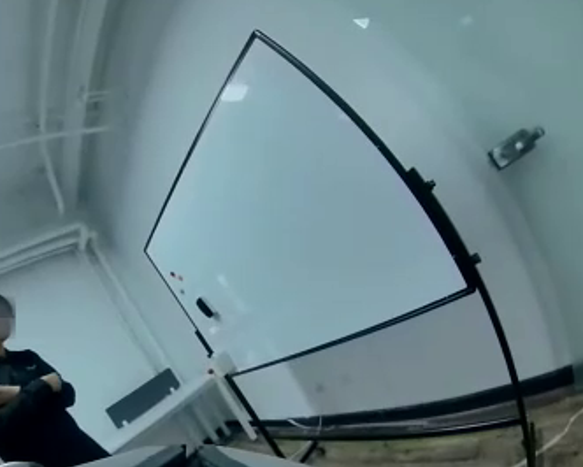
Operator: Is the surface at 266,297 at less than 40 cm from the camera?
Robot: nope
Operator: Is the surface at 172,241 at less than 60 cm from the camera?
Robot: nope
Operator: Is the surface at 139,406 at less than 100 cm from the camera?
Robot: nope
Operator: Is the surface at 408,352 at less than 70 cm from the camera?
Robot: nope
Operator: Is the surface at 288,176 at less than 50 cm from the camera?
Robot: nope
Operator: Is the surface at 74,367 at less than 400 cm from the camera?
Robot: yep
